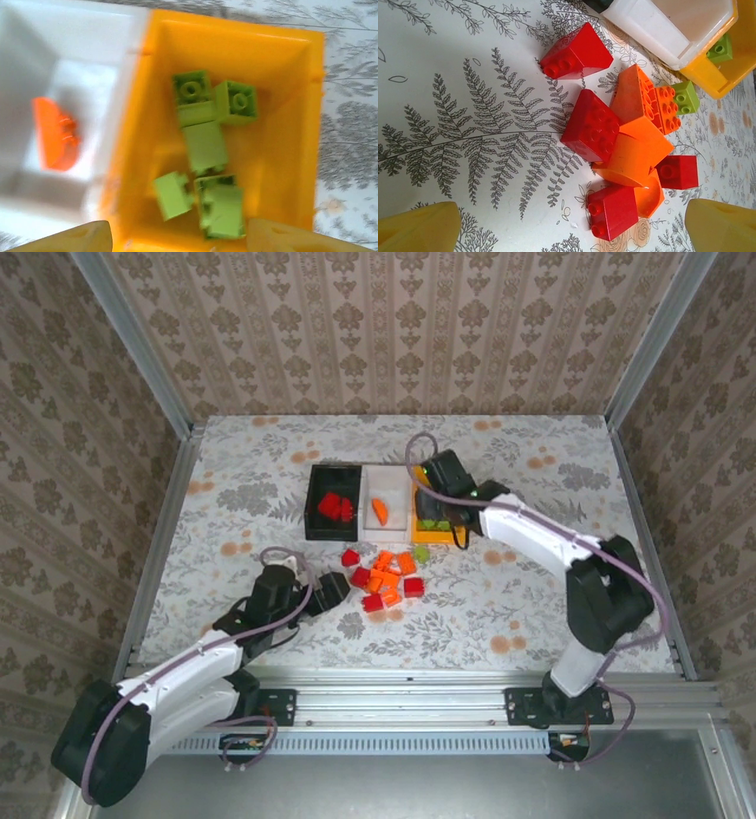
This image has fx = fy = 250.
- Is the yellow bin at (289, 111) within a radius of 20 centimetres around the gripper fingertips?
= yes
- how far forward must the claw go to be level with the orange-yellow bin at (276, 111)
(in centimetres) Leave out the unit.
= 13
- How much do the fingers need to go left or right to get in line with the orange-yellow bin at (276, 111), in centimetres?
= 8 right
